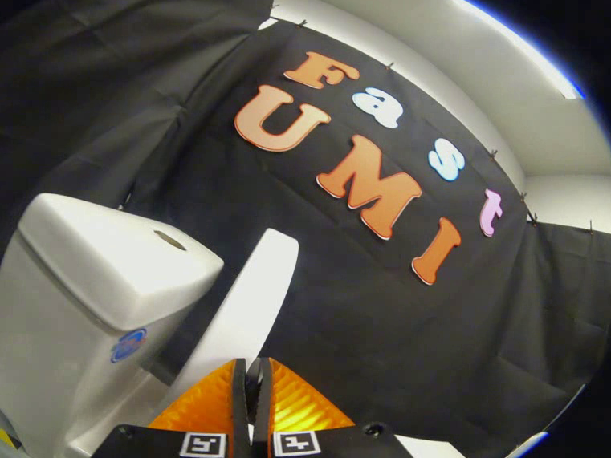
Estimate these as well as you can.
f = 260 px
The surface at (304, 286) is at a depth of 109 centimeters.
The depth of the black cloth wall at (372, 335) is 110 centimeters.
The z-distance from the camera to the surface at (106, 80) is 63 centimeters.
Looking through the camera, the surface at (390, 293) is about 113 centimeters away.
